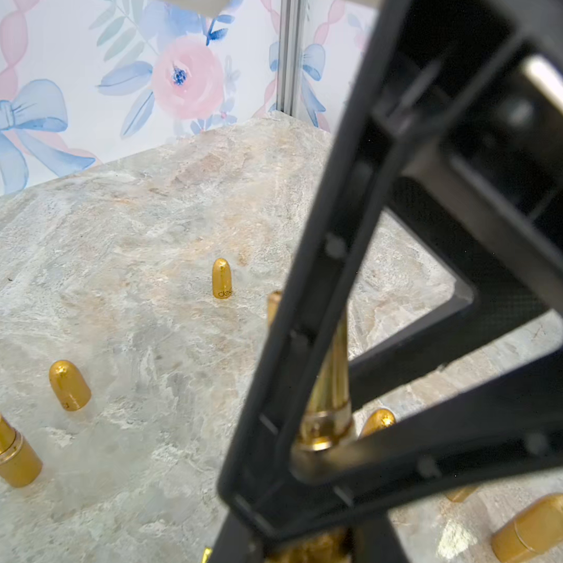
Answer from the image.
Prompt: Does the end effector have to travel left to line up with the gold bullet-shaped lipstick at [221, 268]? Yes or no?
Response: yes

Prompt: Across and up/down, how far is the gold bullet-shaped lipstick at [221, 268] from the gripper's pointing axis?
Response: left: 0.082 meters / down: 0.072 meters

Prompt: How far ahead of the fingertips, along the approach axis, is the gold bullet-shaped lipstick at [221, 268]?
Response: 0.239 meters

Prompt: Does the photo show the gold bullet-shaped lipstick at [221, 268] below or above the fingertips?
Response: above

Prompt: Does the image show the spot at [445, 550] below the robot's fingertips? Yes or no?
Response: yes

